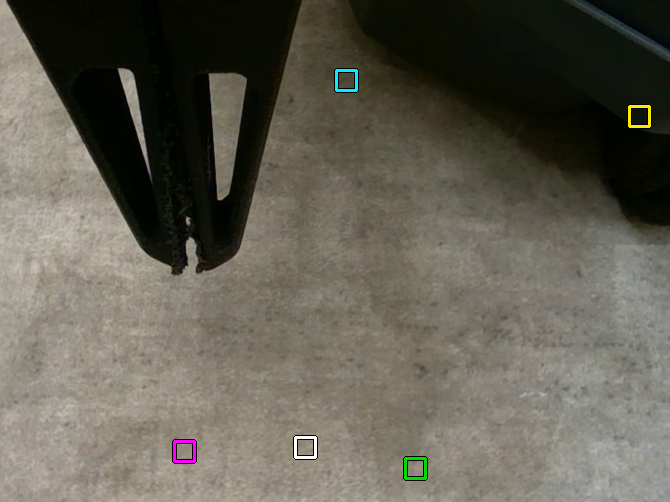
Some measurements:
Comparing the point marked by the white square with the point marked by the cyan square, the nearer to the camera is the point marked by the white square.
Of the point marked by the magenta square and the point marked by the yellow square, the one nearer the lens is the point marked by the yellow square.
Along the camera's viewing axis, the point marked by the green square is 16.8 inches out.
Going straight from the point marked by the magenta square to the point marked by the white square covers 3.3 inches.
